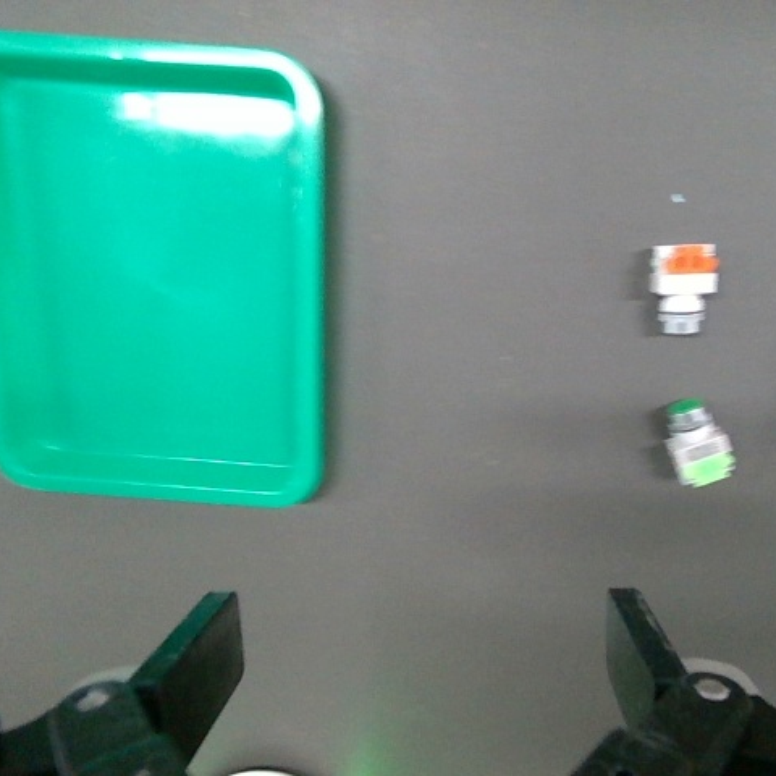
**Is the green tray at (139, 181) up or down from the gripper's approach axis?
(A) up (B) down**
A

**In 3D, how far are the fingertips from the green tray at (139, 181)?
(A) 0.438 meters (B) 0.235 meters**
A

